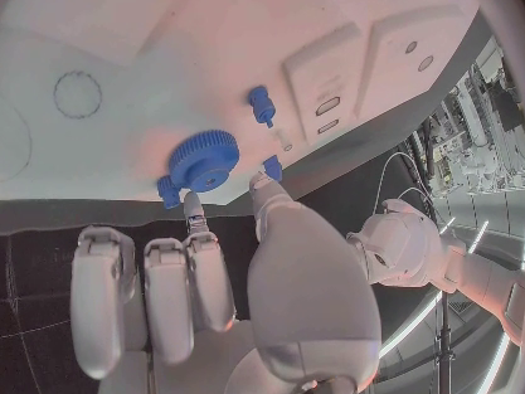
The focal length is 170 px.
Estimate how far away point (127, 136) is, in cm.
8.5
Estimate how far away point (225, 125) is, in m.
0.118
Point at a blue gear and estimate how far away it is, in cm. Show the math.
Position in the image: (203, 161)
Opposite edges: (203, 132), (203, 190)
Apparent size = 190 - 132 = 58 px
Real size ≈ 4.3 cm
Depth = focal length × real size / apparent size = 170 × 4.3 / 58 = 12.6 cm
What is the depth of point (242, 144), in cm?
15.1
